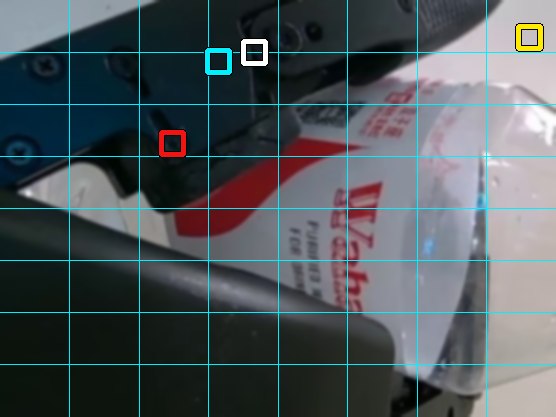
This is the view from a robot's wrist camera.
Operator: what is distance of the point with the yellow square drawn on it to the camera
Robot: Somewhere near 18.8 in.
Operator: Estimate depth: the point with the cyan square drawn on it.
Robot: Looks like 3.1 in.
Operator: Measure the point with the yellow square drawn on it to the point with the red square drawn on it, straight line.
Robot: Straight line: 18.7 in.
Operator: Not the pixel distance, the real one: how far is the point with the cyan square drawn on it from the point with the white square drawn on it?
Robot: Best guess: 0.2 in.
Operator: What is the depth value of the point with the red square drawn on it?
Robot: That's 3.1 in.
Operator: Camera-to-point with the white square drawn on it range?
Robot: That's 3.2 in.
